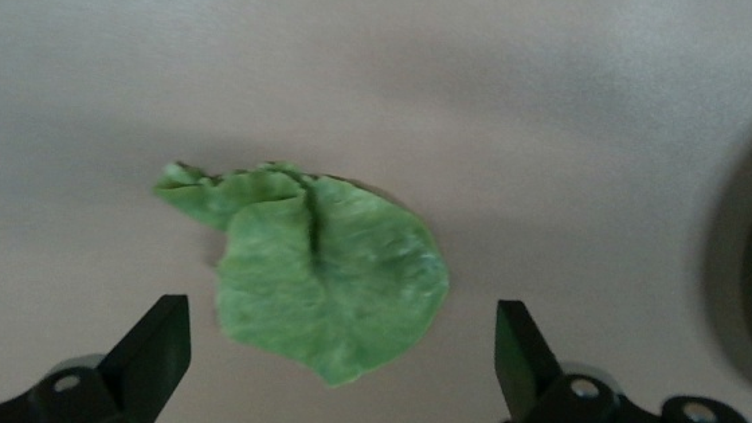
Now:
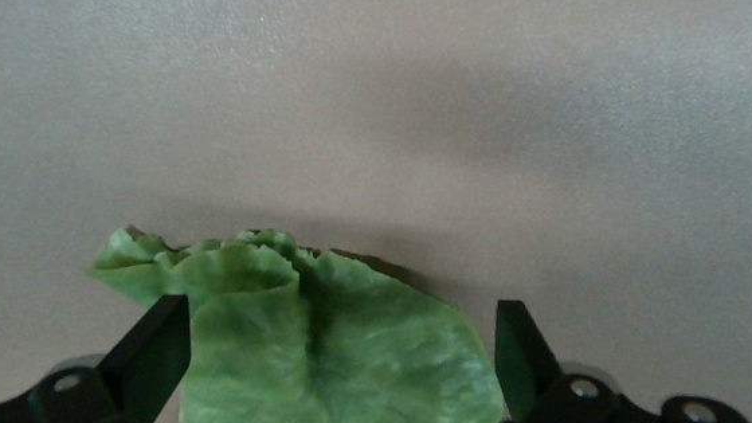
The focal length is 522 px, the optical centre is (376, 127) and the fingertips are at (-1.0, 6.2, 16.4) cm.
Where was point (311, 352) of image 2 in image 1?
[313, 248]
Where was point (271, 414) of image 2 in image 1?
[285, 292]
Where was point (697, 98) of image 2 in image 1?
[581, 66]
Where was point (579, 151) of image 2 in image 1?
[501, 103]
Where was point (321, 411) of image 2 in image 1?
[320, 288]
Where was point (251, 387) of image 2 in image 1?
[271, 271]
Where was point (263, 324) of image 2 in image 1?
[279, 225]
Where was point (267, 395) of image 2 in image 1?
[282, 276]
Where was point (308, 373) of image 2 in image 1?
[311, 262]
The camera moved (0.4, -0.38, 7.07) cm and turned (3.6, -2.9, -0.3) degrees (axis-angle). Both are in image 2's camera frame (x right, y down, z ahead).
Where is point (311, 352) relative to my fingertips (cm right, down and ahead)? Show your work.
In image 1: (313, 248)
Lens distortion: small
With the camera's turn undone = (313, 248) rotated by (-3.6, 2.9, 0.3) degrees = (338, 282)
Disparity in y = 282 - 352 = -70 px
Pixels from centre = 282 - 127 = 155 px
Depth = (focal length * move down - pixels from centre * move ahead) / disparity = (522 * (-0.38) - 155 * 7.07) / (-70) = (-198.36 - 1095.85) / (-70) = -1294.21 / (-70) = 18.5 cm
Right of the camera = (x - centre x) * depth / focal length = (311 - 376) * 18.5 / 522 = -2.3 cm
Down from the camera = (y - centre y) * depth / focal length = (352 - 127) * 18.5 / 522 = 8.0 cm
Offset = (right, down, depth) - fingertips = (-2.3, 8.0, 18.5) - (-1.0, 6.2, 16.4) = (-1.3, 1.8, 2.1) cm
If I closed now, would that point be between the fingertips? no
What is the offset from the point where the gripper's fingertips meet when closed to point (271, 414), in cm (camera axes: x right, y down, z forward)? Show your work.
In image 1: (285, 292)
Lens distortion: small
With the camera's turn undone = (285, 292) rotated by (-3.6, 2.9, 0.3) degrees = (309, 327)
Disparity in y = 327 - 414 = -87 px
Pixels from centre = 327 - 127 = 200 px
Depth = (focal length * move down - pixels from centre * move ahead) / disparity = (522 * (-0.38) - 200 * 7.07) / (-87) = (-198.36 - 1414) / (-87) = -1612.36 / (-87) = 18.5 cm
Right of the camera = (x - centre x) * depth / focal length = (271 - 376) * 18.5 / 522 = -3.7 cm
Down from the camera = (y - centre y) * depth / focal length = (414 - 127) * 18.5 / 522 = 10.2 cm
Offset = (right, down, depth) - fingertips = (-3.7, 10.2, 18.5) - (-1.0, 6.2, 16.4) = (-2.7, 4.0, 2.1) cm
If I closed now, would that point be between the fingertips? no
